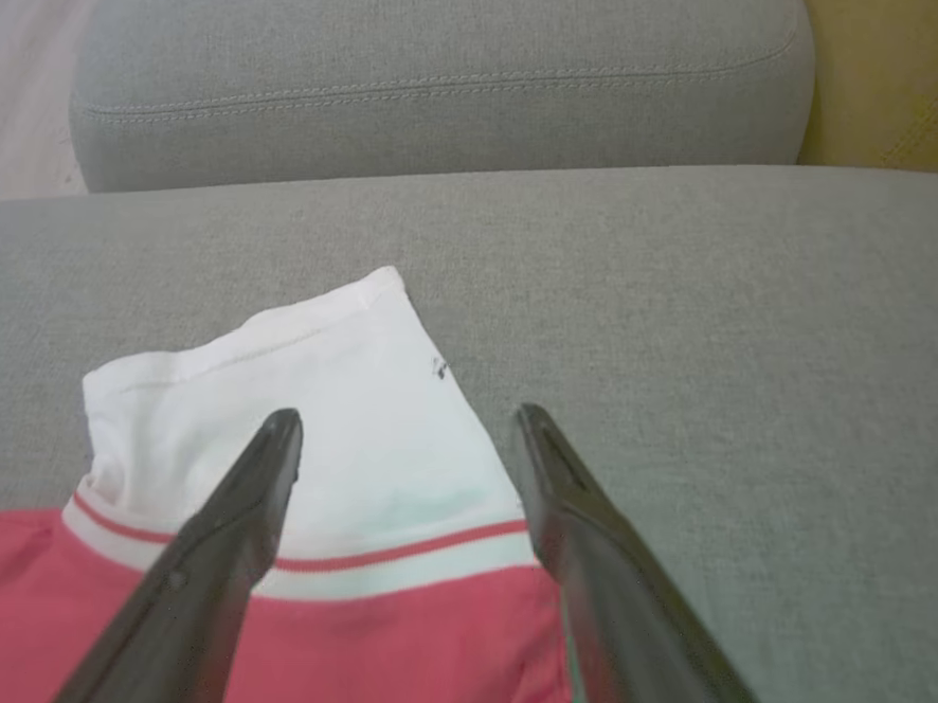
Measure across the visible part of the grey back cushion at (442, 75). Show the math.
Real size ~ 52.6 cm
Opposite edges: (76, 75), (813, 75)
Apparent size = 813 - 76 = 737 px
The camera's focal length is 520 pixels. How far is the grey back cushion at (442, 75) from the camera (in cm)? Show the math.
Distance from the camera = focal length * real size / apparent size = 520 * 52.6 / 737 = 37.1 cm
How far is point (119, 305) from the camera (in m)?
0.240
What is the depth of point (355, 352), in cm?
20.5
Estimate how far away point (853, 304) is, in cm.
20.0
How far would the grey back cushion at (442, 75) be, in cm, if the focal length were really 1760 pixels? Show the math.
Distance from the camera = focal length * real size / apparent size = 1760 * 52.6 / 737 = 125.6 cm
